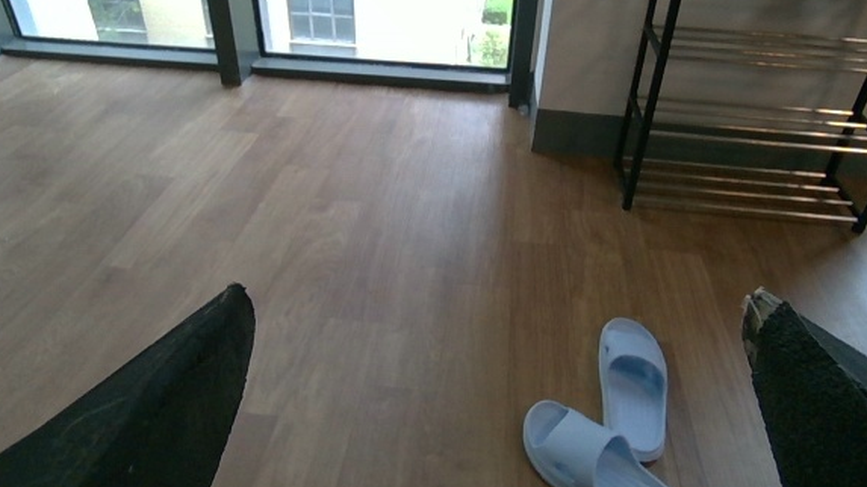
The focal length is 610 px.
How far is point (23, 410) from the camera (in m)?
0.761
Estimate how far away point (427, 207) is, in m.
1.147
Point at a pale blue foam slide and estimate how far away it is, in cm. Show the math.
Location: (631, 359)
Edge pixels: (601, 390), (666, 390)
Apparent size = 666 - 601 = 65 px
Real size ≈ 8.4 cm
Depth = focal length × real size / apparent size = 610 × 8.4 / 65 = 78.8 cm
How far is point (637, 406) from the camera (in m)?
0.765
